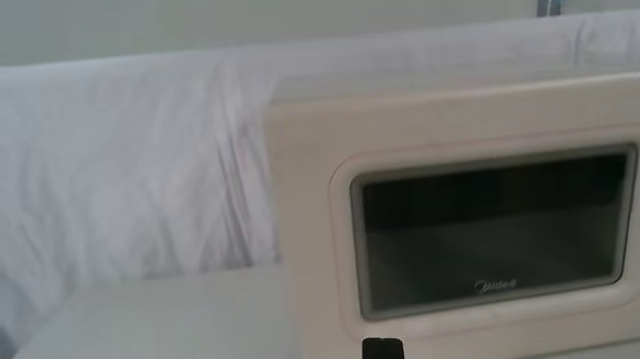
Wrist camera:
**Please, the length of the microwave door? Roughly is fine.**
It's 227 mm long.

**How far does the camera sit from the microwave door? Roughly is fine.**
Roughly 346 mm from the viewpoint.

